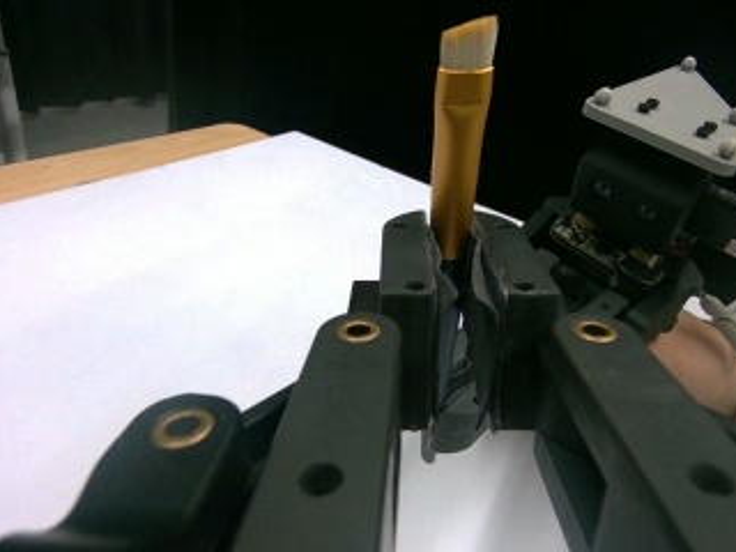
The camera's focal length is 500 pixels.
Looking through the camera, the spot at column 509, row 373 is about 85 millimeters away.
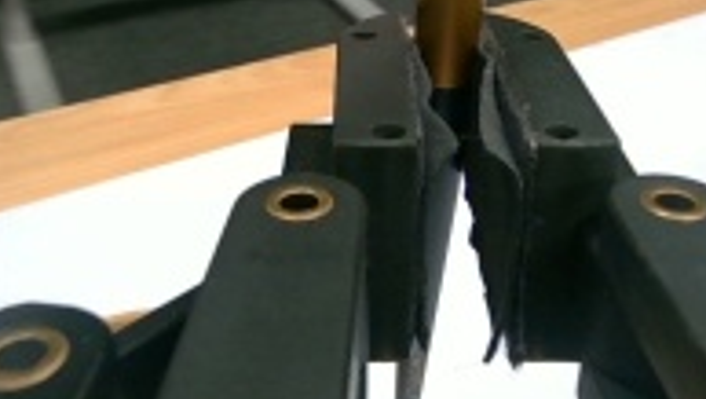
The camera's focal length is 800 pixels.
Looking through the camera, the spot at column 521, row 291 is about 90 millimeters away.
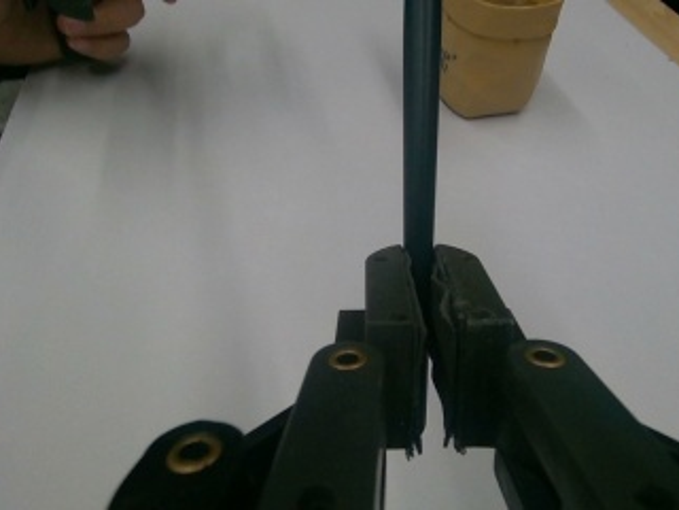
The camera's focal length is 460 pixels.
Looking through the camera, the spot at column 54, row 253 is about 240 millimeters away.
